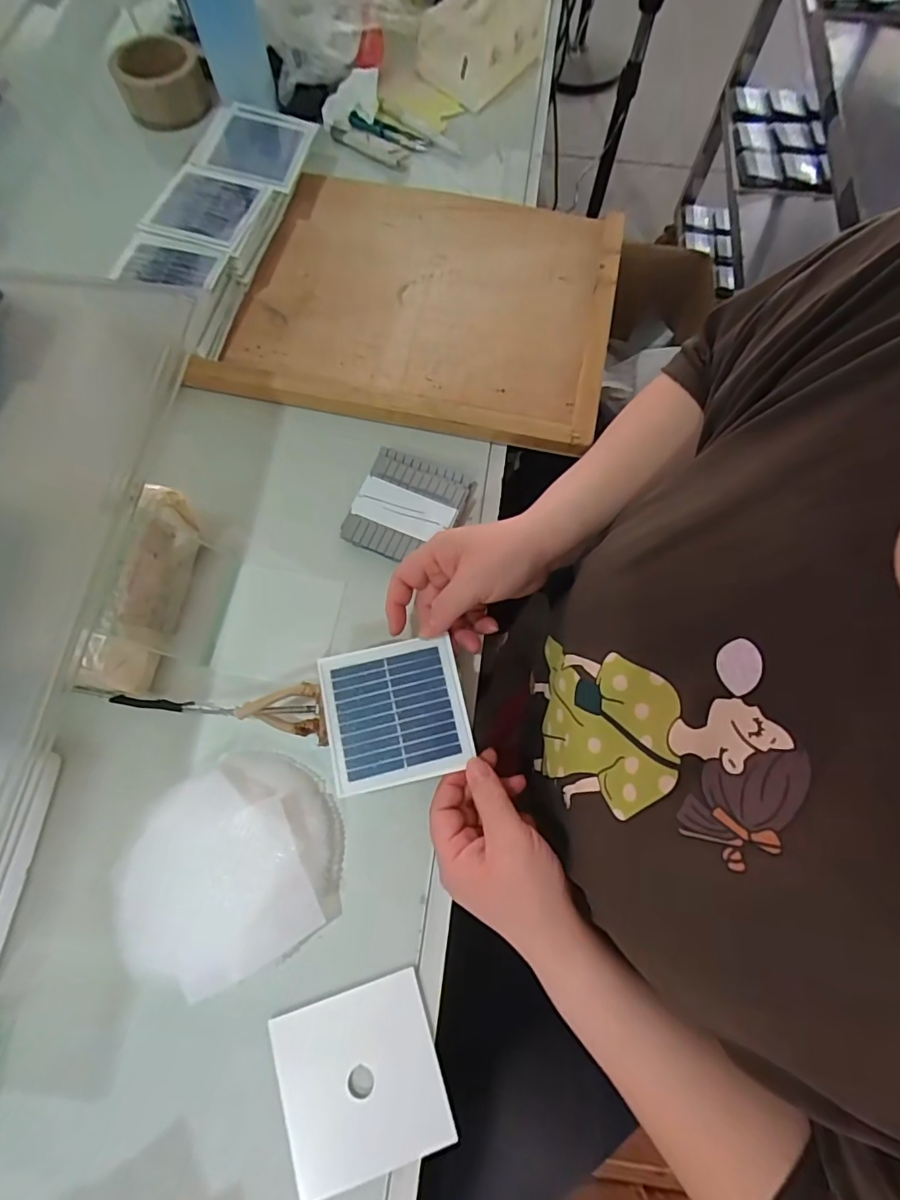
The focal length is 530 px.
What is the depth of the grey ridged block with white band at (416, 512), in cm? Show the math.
Edges: (431, 460), (385, 557)
Real size ~ 9.1 cm
Size in pixels = sqrt((431 - 385)**2 + (557 - 460)**2) = 107 px
Distance = focal length * real size / size in pixels = 530 * 9.1 / 107 = 45.1 cm
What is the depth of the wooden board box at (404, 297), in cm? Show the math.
Edges: (190, 360), (596, 421)
Real size ~ 40.9 cm
Size in pixels = sqrt((596 - 190)**2 + (421 - 360)**2) = 411 px
Distance = focal length * real size / size in pixels = 530 * 40.9 / 411 = 52.7 cm
